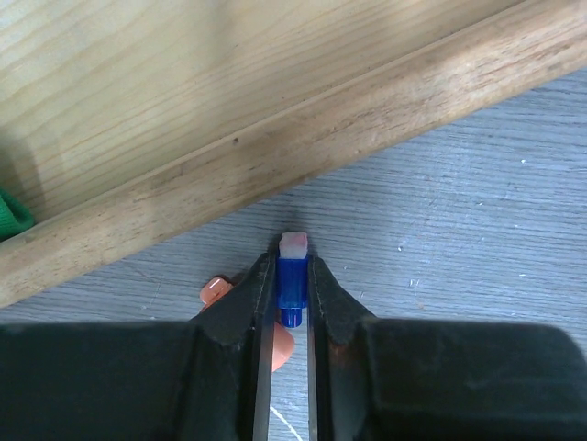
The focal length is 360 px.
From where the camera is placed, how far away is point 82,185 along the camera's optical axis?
0.451ft

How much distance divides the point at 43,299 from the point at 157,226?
113mm

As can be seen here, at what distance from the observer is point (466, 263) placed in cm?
14.9

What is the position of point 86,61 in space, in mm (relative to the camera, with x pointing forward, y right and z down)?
(122, -71, -55)

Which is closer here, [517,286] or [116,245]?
[116,245]

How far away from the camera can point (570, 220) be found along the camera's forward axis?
0.141 m

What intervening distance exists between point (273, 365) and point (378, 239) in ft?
0.221

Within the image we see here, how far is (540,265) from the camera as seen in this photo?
14.9 centimetres

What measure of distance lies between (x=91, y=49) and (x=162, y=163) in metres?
0.044

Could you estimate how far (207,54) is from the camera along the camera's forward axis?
0.395 feet

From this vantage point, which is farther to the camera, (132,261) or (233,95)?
(132,261)

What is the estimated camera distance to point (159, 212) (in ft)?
0.296

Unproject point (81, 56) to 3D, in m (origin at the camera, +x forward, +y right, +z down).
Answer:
(0.122, -0.073, -0.057)

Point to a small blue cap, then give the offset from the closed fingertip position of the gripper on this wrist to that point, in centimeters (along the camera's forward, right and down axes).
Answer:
[291,288], offset (-1.0, 0.1, 0.9)

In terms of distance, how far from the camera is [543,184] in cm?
13.7

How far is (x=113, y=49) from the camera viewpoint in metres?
0.121

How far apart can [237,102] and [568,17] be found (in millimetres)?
92

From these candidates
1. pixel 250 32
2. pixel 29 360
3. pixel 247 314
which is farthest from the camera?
pixel 250 32
